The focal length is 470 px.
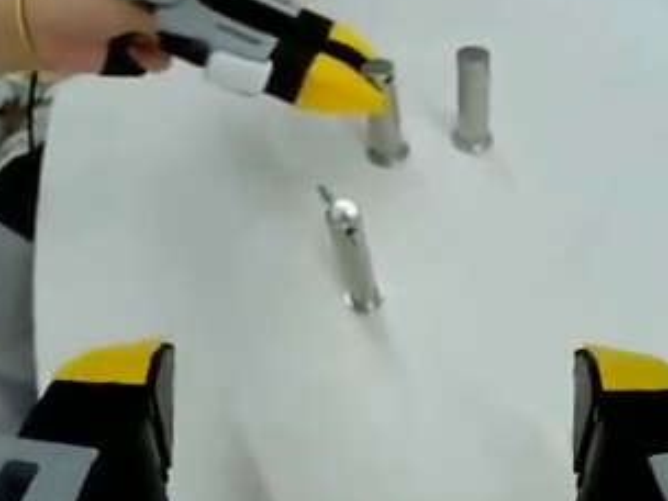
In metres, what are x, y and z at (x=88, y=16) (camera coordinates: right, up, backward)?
(-0.135, 0.117, -0.201)

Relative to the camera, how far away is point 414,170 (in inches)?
10.89

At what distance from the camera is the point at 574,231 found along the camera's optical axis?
8.86 inches

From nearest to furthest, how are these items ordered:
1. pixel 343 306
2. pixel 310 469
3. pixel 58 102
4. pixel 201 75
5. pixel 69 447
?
pixel 69 447 < pixel 310 469 < pixel 343 306 < pixel 201 75 < pixel 58 102

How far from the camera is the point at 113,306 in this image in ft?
0.818

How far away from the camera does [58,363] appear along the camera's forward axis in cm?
22.8

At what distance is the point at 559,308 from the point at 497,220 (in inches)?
2.45

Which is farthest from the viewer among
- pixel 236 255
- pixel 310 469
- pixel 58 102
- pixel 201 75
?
pixel 58 102

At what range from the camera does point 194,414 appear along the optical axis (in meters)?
0.203

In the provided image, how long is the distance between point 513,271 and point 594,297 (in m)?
0.044

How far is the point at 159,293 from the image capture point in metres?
0.251

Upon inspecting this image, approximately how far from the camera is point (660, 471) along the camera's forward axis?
3.15 inches

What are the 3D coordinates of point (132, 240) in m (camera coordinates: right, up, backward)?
(-0.129, 0.002, -0.281)

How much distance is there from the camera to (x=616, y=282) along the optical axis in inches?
7.92

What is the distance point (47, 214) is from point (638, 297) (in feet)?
1.283

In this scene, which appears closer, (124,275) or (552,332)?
(552,332)

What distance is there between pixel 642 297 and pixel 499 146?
0.438 feet

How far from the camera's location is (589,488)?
0.335ft

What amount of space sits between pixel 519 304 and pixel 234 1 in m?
0.225

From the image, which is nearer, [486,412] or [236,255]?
[486,412]

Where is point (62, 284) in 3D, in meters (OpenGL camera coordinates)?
(-0.174, -0.031, -0.265)

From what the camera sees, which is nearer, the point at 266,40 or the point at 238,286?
the point at 266,40

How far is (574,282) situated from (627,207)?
0.063m
